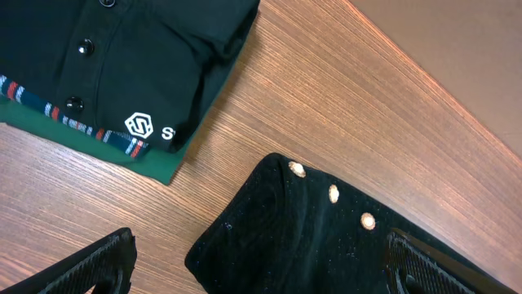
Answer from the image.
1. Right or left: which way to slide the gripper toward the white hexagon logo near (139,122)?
Left
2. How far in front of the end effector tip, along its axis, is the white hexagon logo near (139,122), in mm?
132 mm
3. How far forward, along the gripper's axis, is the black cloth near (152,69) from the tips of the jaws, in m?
0.153 m
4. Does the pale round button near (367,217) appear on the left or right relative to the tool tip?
Right
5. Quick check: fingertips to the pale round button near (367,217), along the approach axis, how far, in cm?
21.9 cm
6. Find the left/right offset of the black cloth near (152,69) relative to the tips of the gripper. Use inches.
Left: 3.5 in
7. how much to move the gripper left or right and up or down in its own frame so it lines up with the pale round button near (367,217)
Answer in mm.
Right: 149 mm and down: 179 mm
